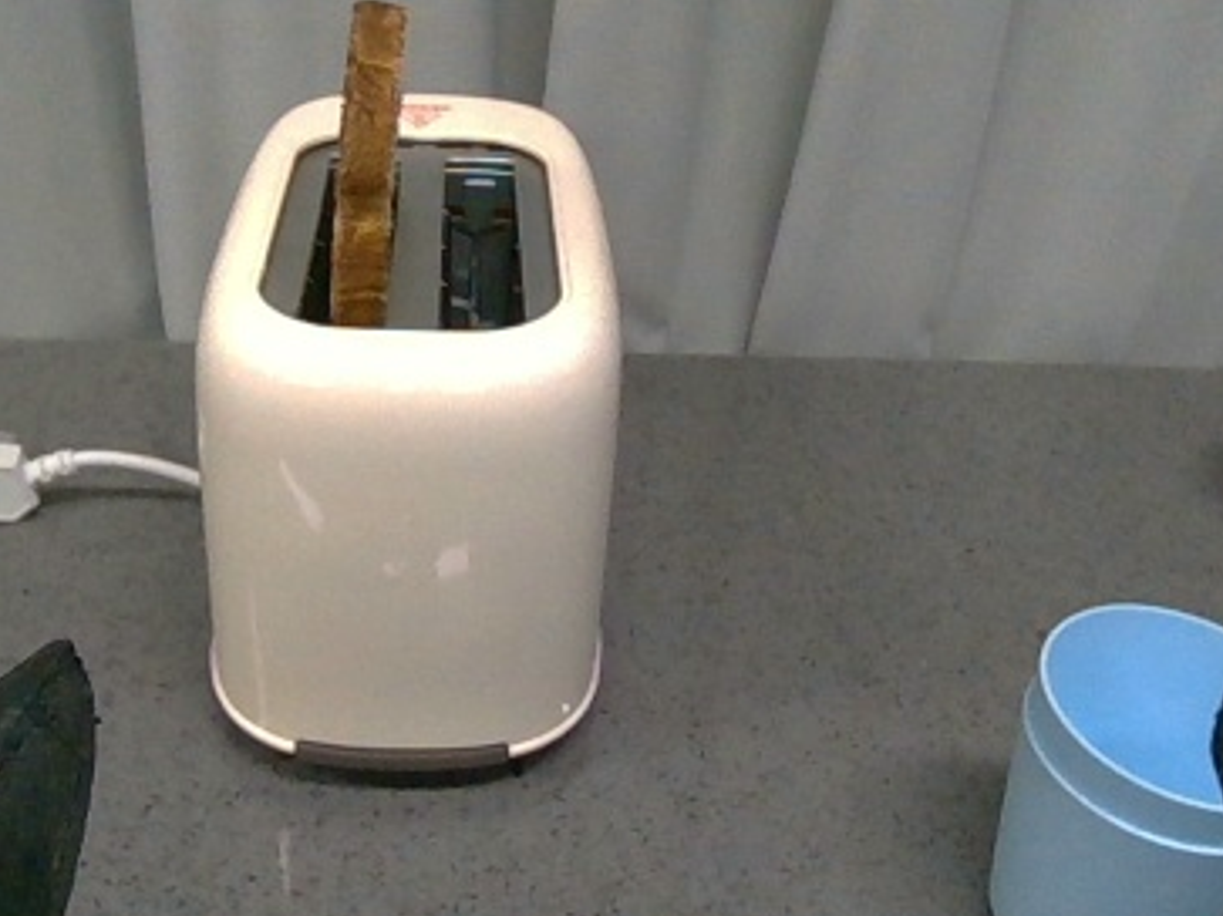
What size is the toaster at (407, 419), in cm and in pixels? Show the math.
Real size ≈ 25.1 cm
Edges: (407, 99), (407, 769)
Size in the image = 769 - 99 = 670 px
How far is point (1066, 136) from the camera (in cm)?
64.7
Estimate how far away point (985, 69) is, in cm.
61.6
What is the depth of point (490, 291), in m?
0.476
